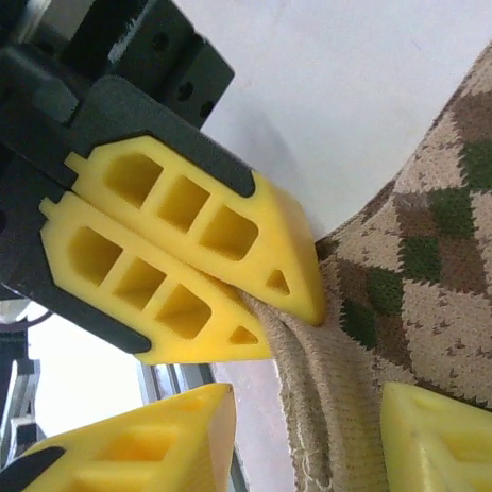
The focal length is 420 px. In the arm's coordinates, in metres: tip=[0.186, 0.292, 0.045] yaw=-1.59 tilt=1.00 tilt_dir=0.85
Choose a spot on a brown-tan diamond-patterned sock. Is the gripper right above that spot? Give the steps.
Brown-tan diamond-patterned sock: at (486, 284)
Spot straight below the gripper: (308, 404)
Offset right in the image ≈ 0.029 m
Offset up in the image ≈ 0.027 m
Image right, in the arm's axes = (cos(yaw), sin(yaw)) = (cos(-1.59), sin(-1.59)) = (-0.019, -1.000)
Image up, in the arm's axes = (-sin(yaw), cos(yaw)) = (1.000, -0.019)
Move = offset right * image right + offset up * image up = 0.029 * (-0.019, -1.000) + 0.027 * (1.000, -0.019) = (0.026, -0.030) m
New position = tip + move = (0.186, 0.292) + (0.026, -0.030) = (0.212, 0.262) m
Length of the move = sqrt(0.026^2 + (-0.030)^2) = 0.040 m
Lined up (within 0.02 m)? 0.040 >= 0.02, so no
